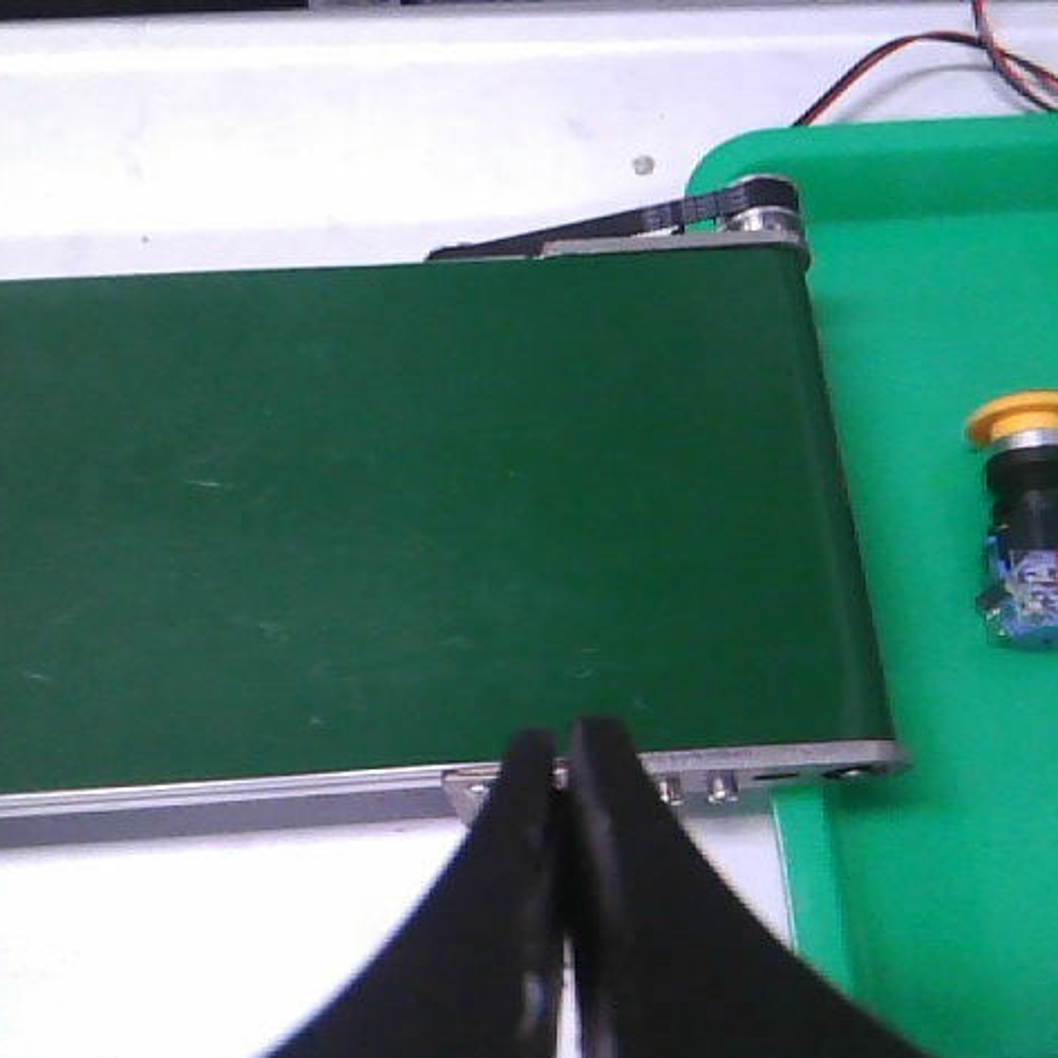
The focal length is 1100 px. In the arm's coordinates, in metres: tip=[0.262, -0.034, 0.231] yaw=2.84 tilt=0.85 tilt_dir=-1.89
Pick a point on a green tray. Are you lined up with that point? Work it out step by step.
Green tray: pixel (1052, 900)
Going straight down, the gripper lands at: (570, 996)
Offset right in the picture: about 0.137 m
Offset up in the picture: about 0.024 m
Picture right, in the arm's axes = (cos(yaw), sin(yaw)) = (cos(2.84), sin(2.84)) = (-0.955, 0.297)
Picture up, in the arm's axes = (-sin(yaw), cos(yaw)) = (-0.297, -0.955)
Move = offset right * picture right + offset up * picture up = 0.137 * (-0.955, 0.297) + 0.024 * (-0.297, -0.955) = (-0.138, 0.018) m
Target = tip + move = (0.262, -0.034) + (-0.138, 0.018) = (0.124, -0.016) m
Length of the move = sqrt((-0.138)^2 + 0.018^2) = 0.139 m
Lined up (within 0.02 m)? 0.139 >= 0.02, so no
